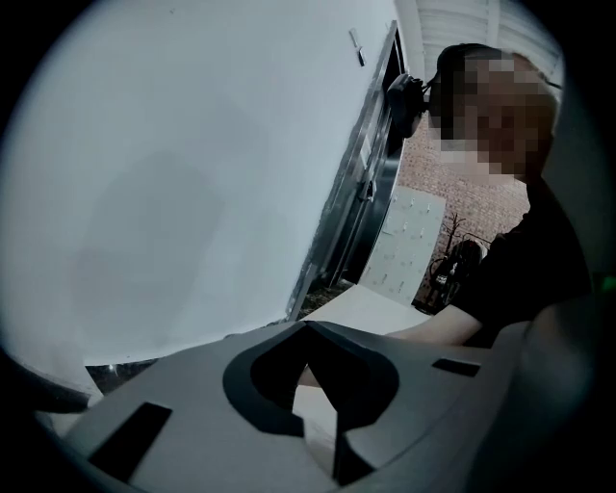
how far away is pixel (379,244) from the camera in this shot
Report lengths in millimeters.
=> roughly 1927 millimeters
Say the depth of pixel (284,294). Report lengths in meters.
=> roughly 0.491 meters
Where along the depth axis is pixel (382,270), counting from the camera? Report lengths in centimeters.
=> roughly 186.1 centimeters
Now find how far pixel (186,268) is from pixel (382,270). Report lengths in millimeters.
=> roughly 2107 millimeters
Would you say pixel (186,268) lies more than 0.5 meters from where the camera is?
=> nope
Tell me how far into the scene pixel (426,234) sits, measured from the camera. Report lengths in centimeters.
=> roughly 165.9 centimeters
